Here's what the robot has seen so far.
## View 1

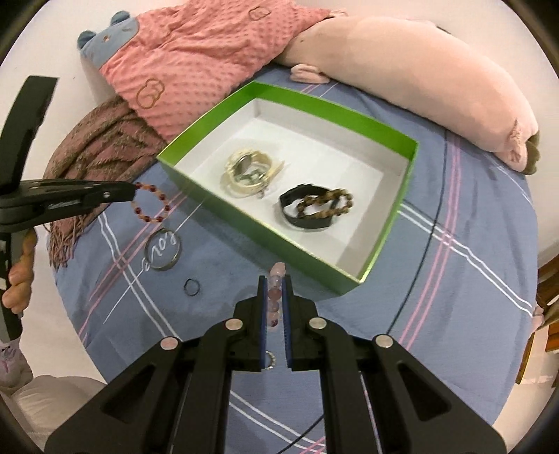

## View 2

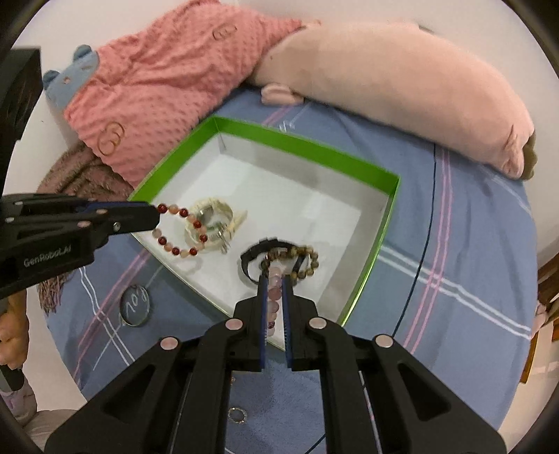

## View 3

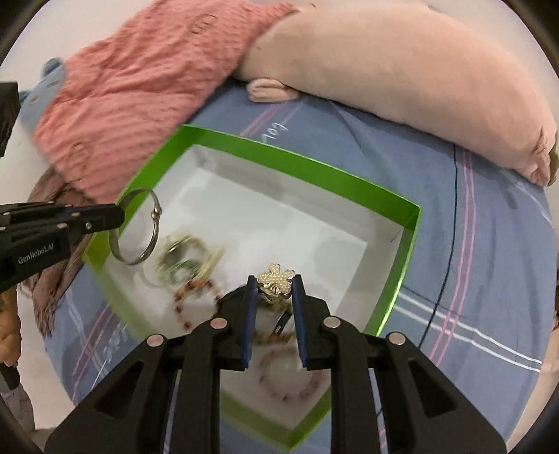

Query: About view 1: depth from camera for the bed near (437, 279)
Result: About 0.211m from the camera.
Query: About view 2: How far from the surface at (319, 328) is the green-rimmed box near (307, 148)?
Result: Around 0.216m, point to point.
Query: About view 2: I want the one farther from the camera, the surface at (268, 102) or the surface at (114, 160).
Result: I'd go with the surface at (268, 102).
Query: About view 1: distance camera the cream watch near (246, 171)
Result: I'd say 0.293m.
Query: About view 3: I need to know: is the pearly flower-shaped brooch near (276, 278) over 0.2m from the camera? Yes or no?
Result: no
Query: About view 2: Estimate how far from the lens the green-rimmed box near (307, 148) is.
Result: The green-rimmed box near (307, 148) sits about 0.243m away.
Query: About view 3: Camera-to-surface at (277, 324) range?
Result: Approximately 0.156m.
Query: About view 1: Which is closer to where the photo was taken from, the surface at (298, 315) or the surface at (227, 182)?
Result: Closer: the surface at (298, 315)
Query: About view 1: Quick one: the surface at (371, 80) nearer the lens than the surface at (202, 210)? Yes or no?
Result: no
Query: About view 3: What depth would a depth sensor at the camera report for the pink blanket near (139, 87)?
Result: Roughly 0.251m.
